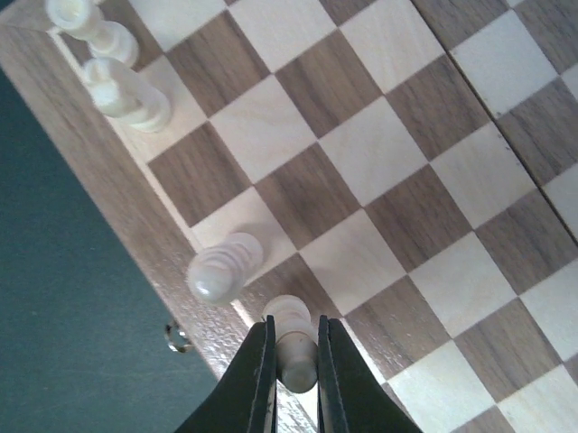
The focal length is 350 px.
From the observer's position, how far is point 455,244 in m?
0.131

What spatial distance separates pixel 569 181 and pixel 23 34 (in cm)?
21.3

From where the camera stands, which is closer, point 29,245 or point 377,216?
point 377,216

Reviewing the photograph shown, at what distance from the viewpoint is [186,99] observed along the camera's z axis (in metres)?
0.132

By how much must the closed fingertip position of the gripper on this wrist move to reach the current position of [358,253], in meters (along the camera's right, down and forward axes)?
(0.025, -0.020, 0.037)

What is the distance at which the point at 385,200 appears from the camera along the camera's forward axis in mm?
131

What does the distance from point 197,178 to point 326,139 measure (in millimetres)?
51

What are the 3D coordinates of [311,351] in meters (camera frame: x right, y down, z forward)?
(0.006, 0.033, 0.088)

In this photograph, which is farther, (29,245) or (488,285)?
(29,245)

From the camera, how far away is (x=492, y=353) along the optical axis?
13.3 centimetres

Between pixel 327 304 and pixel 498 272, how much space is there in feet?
0.213

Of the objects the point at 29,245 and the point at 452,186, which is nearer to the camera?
the point at 452,186

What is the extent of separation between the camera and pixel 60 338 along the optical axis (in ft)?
0.530

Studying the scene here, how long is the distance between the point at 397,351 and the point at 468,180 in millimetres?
69

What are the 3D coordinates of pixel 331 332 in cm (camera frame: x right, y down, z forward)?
(1.1, 2.7, 8.2)

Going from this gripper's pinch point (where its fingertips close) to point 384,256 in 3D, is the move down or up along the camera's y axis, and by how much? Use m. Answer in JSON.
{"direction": "up", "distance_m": 0.019}

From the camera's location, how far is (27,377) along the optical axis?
0.163 metres

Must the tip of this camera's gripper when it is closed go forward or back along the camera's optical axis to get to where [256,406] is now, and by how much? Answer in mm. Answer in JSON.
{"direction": "back", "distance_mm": 40}

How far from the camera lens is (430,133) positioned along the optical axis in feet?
0.426

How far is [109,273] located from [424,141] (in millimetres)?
145

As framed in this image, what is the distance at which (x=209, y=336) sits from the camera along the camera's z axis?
0.447ft

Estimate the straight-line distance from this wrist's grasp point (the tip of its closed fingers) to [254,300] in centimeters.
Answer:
4.2

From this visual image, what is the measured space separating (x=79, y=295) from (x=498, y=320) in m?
0.177

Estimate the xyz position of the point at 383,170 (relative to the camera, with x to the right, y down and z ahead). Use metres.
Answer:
(0.036, -0.018, 0.131)

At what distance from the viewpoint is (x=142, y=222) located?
0.135 metres
